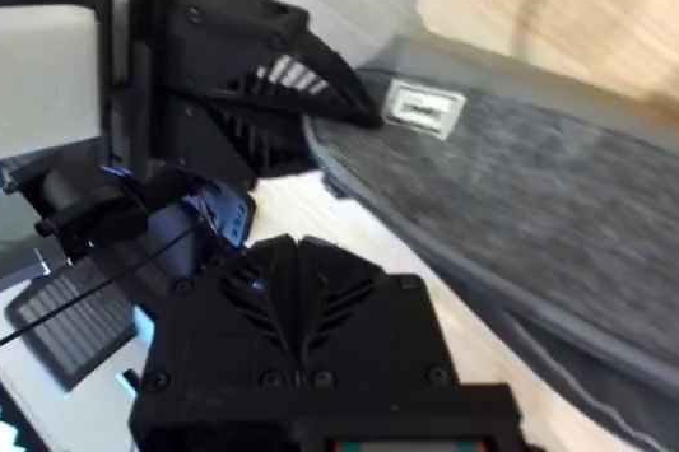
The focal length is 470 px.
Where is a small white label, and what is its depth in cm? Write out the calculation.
Position in the image: (422, 107)
Edges: (415, 129), (429, 87)
Size in the image = √((429 - 415)² + (129 - 87)²) = 44 px
Real size ≈ 2.0 cm
Depth = focal length × real size / size in the image = 470 × 2.0 / 44 = 21.4 cm
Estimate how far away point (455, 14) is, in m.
0.227
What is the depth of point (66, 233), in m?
0.363
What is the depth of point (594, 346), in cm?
15.3
